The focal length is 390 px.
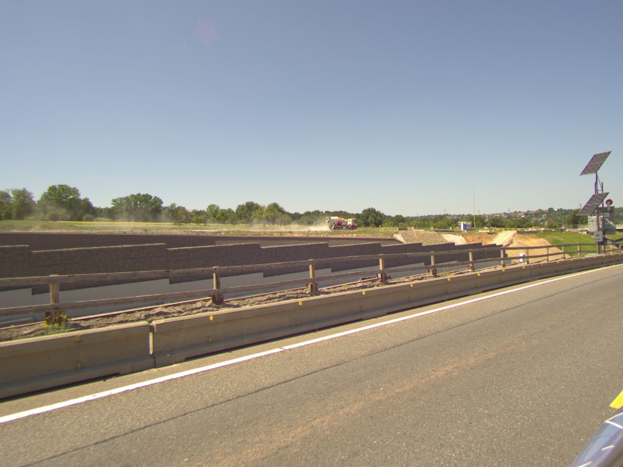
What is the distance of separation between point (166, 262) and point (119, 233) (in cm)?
4901

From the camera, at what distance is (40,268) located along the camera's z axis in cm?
2839

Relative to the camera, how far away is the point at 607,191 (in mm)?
23014

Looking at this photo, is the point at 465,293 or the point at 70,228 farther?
the point at 70,228

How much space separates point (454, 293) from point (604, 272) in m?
8.77

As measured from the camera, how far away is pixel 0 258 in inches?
1058

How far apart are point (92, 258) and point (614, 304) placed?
107ft

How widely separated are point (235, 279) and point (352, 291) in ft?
88.9

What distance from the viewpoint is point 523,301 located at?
8297 millimetres

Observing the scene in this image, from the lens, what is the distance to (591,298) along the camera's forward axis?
8.73m

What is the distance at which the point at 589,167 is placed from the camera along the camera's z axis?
78.4 feet

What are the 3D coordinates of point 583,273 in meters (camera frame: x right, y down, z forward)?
(9.55, 1.37, 13.88)

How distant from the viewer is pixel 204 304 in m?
35.7

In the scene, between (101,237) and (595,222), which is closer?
(595,222)

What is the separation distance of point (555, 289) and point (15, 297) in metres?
32.2

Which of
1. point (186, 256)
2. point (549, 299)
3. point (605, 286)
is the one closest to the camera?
point (549, 299)

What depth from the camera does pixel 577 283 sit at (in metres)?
11.1

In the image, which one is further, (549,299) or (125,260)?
(125,260)

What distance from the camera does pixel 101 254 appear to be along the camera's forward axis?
31.1 m

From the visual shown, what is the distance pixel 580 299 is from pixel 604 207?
1985 centimetres

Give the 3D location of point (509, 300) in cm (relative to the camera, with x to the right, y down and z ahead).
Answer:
(427, 139, 850)

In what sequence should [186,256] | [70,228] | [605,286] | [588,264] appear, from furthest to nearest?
[70,228] → [186,256] → [588,264] → [605,286]

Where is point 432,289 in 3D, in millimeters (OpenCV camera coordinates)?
(2628, 1175, 8569)
